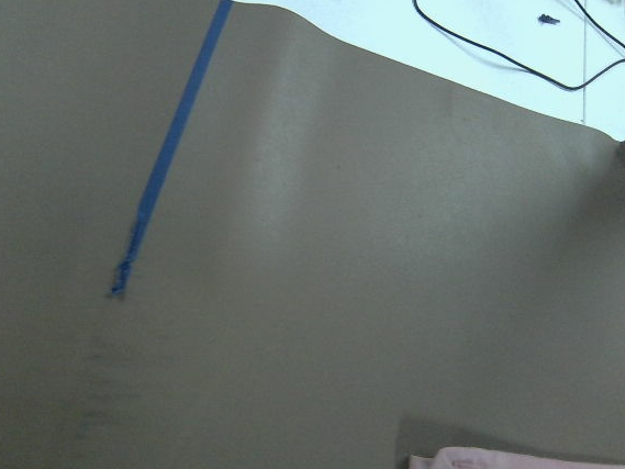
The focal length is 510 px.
What's the camera's distance to the surface at (176, 17) in cm? No need to be exact. Answer: 40
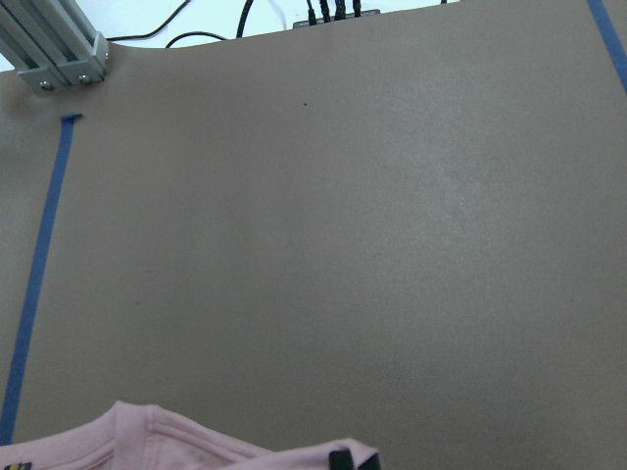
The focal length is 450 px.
What's the camera's distance to the surface at (494, 170) in cm? No need to be exact. Answer: 29
